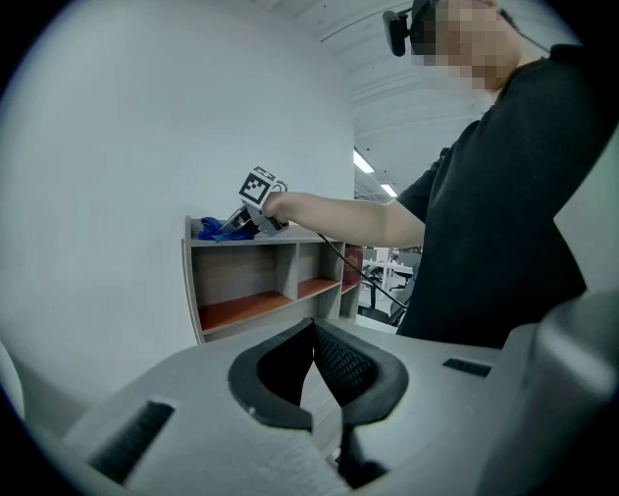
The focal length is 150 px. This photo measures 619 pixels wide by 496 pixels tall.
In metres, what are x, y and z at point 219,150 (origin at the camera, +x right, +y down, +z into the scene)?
(-0.288, -0.309, 0.379)

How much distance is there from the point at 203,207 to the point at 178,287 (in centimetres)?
24.5

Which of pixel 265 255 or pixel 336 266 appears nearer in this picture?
pixel 265 255

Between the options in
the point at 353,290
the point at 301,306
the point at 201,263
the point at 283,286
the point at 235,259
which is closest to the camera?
the point at 201,263

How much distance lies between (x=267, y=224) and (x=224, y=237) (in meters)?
0.11

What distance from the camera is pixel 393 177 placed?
332.2 centimetres

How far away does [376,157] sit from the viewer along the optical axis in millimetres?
2566

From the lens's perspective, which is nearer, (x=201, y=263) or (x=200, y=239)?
(x=200, y=239)

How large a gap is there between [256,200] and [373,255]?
9.506 feet

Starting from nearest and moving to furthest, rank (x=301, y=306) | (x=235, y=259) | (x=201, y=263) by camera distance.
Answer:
1. (x=201, y=263)
2. (x=235, y=259)
3. (x=301, y=306)

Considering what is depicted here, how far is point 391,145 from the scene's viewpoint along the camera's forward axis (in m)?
2.08

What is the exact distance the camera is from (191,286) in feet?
0.87

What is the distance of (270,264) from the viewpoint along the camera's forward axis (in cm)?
56.3

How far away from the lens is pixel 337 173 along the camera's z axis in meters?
0.85

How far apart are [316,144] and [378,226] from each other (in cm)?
62.5

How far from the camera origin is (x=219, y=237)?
12.57 inches

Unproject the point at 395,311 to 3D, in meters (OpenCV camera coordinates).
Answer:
(0.719, 0.535, 1.079)

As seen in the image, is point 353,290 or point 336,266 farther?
point 353,290

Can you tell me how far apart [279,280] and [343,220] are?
0.35m

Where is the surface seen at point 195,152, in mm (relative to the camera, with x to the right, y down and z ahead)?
(-337, -282, 330)

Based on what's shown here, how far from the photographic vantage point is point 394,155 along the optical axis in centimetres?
237.0

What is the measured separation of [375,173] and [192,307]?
4.12m

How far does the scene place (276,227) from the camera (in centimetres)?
36.8
